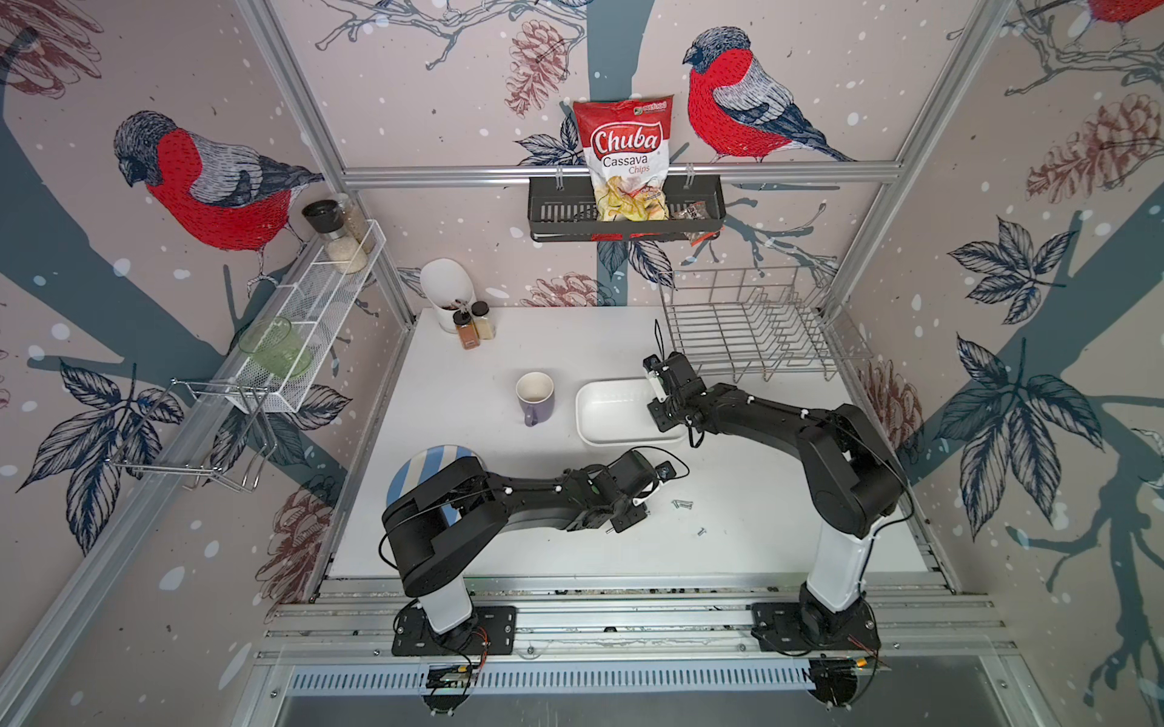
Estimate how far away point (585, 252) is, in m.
1.151
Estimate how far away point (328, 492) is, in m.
0.929
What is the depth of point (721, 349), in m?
1.138
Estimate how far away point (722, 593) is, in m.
0.811
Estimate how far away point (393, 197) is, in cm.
101.9
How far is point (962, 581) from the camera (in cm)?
83.2
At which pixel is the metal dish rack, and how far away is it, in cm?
(769, 323), 112.9 cm
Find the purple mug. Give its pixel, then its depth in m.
(535, 390), 0.988 m
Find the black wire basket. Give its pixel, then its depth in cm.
(562, 211), 95.1 cm
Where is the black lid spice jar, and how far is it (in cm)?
(327, 217), 79.9 cm
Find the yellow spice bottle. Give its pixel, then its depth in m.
(486, 328), 1.147 m
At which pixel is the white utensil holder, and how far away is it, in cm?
(450, 286), 112.9 cm
